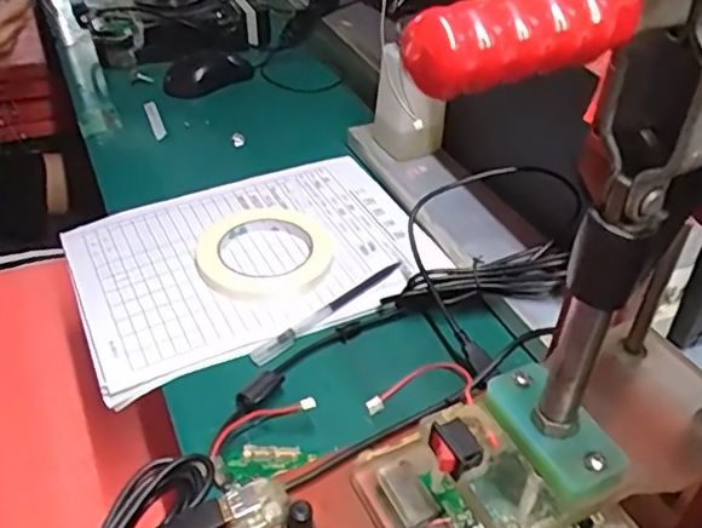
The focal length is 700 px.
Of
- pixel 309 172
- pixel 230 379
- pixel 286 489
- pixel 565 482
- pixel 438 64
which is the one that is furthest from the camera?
pixel 309 172

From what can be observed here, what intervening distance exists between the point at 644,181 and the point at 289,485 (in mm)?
224

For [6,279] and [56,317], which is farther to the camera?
[6,279]

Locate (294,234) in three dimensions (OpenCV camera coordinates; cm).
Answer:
(-4.9, -2.6, 60.7)

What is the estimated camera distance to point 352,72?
826 millimetres

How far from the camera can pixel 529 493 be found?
29.5cm

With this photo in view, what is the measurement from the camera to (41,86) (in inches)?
42.33

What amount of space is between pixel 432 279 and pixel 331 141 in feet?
1.243

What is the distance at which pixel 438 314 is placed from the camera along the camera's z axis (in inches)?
21.17

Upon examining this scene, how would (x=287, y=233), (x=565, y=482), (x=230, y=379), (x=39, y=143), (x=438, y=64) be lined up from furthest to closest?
(x=39, y=143) > (x=287, y=233) > (x=230, y=379) > (x=565, y=482) > (x=438, y=64)

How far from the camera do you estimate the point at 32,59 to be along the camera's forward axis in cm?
104.2

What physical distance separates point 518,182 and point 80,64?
0.616 metres

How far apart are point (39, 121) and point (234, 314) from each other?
77.9 cm

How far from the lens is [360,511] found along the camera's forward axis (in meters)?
0.343

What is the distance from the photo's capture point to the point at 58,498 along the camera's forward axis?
0.615m

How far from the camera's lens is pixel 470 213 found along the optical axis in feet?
2.008

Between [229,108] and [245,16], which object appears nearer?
[229,108]

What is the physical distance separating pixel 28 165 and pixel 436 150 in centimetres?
73.7

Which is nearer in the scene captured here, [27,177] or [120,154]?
[120,154]

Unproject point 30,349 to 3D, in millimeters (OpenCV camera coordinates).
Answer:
(-310, 83, 681)

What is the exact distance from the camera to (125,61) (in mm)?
865

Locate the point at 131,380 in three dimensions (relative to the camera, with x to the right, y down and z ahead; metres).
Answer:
(-0.153, 0.081, 0.489)

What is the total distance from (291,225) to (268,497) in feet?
1.001
